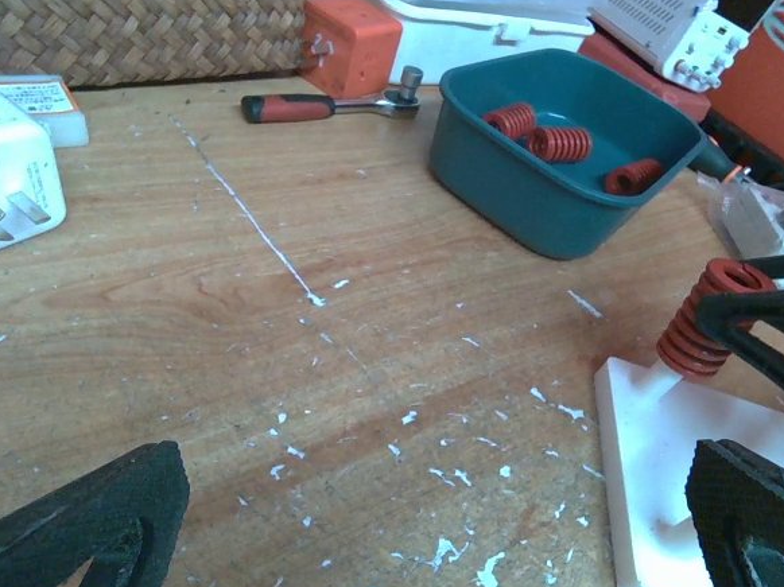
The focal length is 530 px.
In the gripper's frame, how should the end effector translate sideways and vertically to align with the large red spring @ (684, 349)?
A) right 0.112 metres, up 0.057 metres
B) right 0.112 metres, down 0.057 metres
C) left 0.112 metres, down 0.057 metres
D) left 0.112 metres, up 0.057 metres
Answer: B) right 0.112 metres, down 0.057 metres
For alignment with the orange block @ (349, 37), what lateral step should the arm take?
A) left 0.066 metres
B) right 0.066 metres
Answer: A) left 0.066 metres
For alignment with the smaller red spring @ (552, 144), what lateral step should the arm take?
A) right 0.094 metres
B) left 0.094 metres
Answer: A) right 0.094 metres
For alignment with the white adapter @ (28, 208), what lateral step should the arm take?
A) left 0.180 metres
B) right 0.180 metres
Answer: A) left 0.180 metres
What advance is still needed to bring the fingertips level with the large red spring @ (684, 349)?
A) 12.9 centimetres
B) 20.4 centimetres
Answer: A) 12.9 centimetres
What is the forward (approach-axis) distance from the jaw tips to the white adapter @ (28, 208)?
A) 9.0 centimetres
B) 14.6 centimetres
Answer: B) 14.6 centimetres
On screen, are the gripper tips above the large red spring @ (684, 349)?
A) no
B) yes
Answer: A) no
